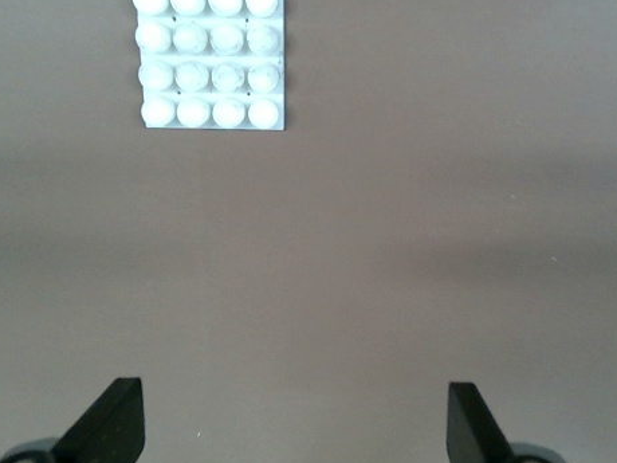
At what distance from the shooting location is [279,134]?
48.1 cm

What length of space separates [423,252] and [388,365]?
133mm

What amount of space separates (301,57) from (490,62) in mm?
169

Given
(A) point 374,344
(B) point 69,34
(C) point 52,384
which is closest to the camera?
(B) point 69,34

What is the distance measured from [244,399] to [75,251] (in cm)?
23.6

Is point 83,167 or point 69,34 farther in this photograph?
point 83,167

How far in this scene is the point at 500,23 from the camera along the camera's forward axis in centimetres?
43.5

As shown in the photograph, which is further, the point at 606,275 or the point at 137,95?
the point at 606,275

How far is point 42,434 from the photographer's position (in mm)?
611

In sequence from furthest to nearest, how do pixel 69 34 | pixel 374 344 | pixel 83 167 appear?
pixel 374 344
pixel 83 167
pixel 69 34

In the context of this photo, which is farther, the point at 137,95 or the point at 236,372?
the point at 236,372

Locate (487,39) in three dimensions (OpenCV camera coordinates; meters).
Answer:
(0.158, -0.169, 0.440)

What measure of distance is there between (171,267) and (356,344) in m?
0.206

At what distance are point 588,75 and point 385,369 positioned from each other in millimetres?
351

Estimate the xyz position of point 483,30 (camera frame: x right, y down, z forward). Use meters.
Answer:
(0.154, -0.176, 0.438)

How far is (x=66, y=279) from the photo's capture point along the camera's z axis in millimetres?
543

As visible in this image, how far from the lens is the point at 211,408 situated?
58.8 cm

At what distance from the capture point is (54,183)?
0.509 meters

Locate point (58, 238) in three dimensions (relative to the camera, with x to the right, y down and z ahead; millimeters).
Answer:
(-248, 6, 528)

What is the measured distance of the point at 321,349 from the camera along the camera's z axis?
0.554 meters

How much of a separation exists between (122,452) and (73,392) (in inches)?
20.00

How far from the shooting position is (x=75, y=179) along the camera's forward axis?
507 millimetres

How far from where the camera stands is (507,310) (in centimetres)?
52.7
